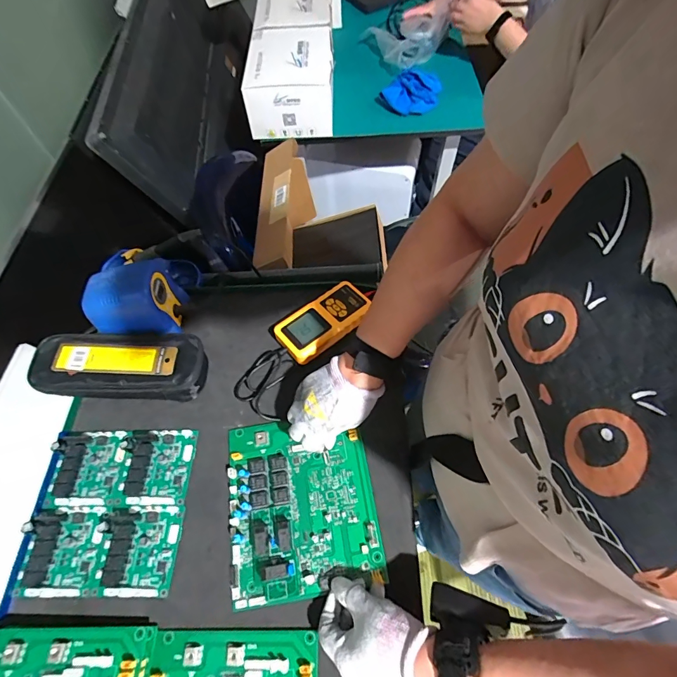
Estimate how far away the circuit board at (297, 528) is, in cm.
46.6
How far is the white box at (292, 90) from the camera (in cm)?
96.3
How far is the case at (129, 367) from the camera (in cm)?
55.4
